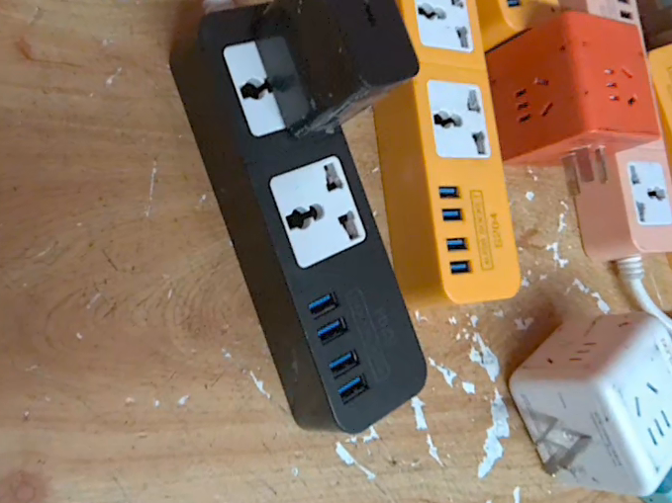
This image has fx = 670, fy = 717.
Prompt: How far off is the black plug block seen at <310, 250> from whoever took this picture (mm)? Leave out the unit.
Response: 251

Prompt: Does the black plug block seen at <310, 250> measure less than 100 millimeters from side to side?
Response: Yes

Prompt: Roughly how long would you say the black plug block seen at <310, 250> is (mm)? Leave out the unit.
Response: 156

